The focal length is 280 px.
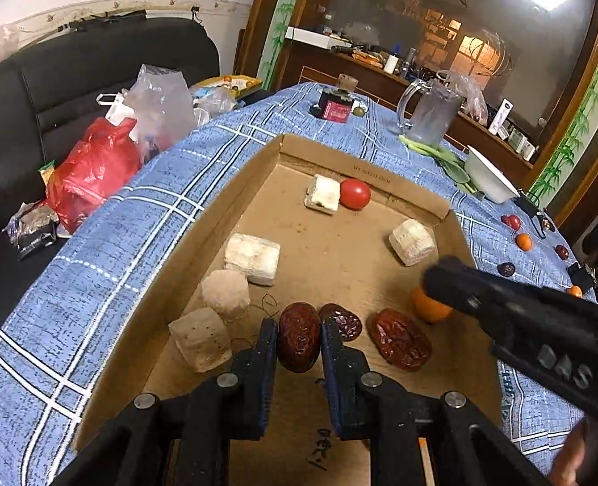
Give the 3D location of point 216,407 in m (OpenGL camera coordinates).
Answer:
(-0.022, -0.043, -0.061)

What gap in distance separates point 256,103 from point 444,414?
17.08 inches

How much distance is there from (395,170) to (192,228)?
304 mm

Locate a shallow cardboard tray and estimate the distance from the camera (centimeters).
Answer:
(234, 204), 19.5 centimeters

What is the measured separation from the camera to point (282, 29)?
1.124 metres

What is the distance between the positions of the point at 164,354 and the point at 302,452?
0.285 feet

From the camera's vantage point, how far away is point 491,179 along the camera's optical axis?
41.2cm

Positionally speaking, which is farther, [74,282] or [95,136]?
[95,136]

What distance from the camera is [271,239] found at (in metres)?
0.204

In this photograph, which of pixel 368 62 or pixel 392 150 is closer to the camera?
pixel 392 150

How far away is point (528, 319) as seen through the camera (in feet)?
0.204

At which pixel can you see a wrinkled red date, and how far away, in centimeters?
[299,341], 10.4 centimeters

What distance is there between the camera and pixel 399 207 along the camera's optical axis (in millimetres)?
288

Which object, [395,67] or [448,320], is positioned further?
[395,67]

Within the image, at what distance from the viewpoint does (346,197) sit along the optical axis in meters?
0.252

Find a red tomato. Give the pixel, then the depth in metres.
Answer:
[355,193], 0.250 metres

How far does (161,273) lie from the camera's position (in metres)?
0.119

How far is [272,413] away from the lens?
0.118 meters

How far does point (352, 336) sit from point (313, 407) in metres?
0.048

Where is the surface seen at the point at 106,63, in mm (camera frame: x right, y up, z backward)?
(-649, 620, -606)
